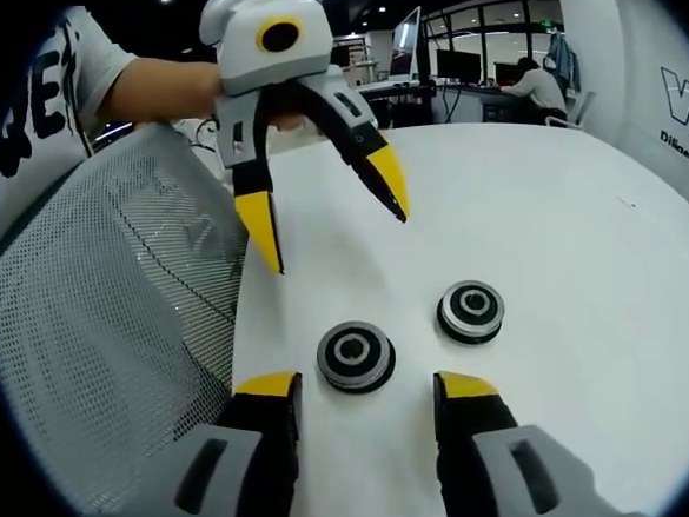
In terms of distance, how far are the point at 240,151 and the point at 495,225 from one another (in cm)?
23.4

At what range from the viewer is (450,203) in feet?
0.850

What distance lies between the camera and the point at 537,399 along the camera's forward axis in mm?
93

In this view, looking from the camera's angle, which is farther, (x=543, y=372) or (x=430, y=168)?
(x=430, y=168)

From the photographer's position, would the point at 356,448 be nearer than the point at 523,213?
Yes

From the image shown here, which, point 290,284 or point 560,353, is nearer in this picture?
point 560,353

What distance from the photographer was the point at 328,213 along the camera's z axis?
0.282 m

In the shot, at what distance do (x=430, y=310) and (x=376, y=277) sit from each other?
0.052m

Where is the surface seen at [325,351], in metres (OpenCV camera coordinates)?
(-0.011, 0.053, 0.135)

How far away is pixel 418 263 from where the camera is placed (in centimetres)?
19.8

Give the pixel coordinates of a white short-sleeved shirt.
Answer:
[72,68]

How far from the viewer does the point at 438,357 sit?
0.134 m

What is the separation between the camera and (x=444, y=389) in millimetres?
86

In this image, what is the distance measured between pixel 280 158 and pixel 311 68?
0.404 metres

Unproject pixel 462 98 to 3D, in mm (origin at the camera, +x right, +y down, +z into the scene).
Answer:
(958, -1341, 1591)

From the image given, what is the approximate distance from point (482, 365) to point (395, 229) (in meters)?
0.152

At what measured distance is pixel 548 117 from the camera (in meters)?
1.109

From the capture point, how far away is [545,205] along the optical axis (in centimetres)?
22.9
